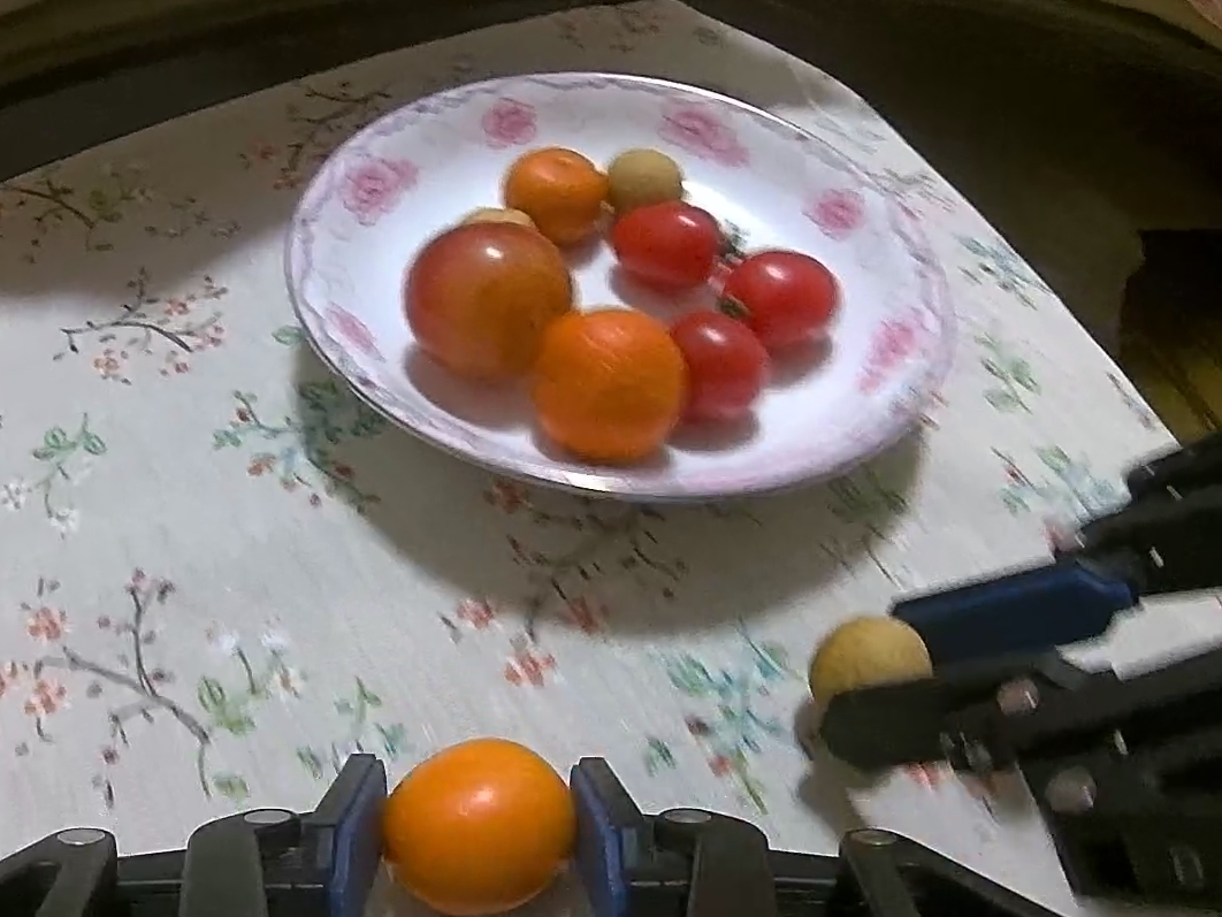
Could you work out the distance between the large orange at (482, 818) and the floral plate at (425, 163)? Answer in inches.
~8 in
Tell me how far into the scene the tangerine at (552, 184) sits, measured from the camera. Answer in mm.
Depth: 228 mm.
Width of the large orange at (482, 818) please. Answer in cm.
It's about 3 cm across.
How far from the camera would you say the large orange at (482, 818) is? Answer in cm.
It's roughly 14 cm from the lens.
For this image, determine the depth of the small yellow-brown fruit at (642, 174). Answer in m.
0.23 m from the camera.
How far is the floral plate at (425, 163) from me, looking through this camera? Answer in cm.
Depth: 25 cm.
